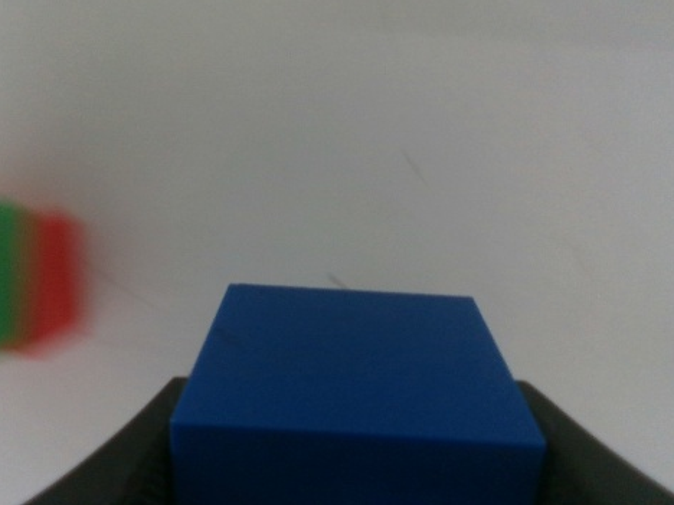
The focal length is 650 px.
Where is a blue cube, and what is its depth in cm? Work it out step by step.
Position in the image: (352, 412)
Edge pixels: (182, 398), (522, 398)
Size in pixels = 522 − 182 = 340 px
Physical size ≈ 5.4 cm
Depth = focal length × physical size / size in pixels = 650 × 5.4 / 340 = 10.3 cm
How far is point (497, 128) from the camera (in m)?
0.279
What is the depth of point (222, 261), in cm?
28.6
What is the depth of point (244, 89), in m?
0.281
